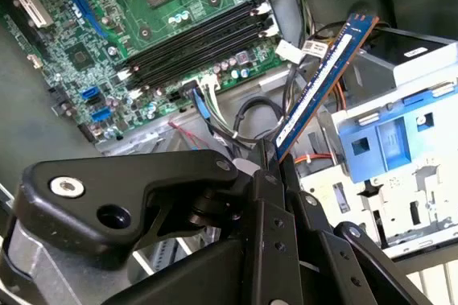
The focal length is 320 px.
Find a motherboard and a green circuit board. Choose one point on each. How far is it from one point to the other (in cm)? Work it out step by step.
Motherboard: pixel (115, 48), depth ≈ 31.6 cm
Green circuit board: pixel (80, 58), depth ≈ 31.9 cm
Gap across the image ≈ 3.8 cm
Depth gap = 31.9 − 31.6 = 0.3 cm
Distance = √(gap across the image² + depth gap²) = √(3.8² + 0.3²) = 3.8 cm
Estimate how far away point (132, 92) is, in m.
0.320
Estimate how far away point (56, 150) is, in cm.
31.1
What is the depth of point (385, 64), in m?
0.212
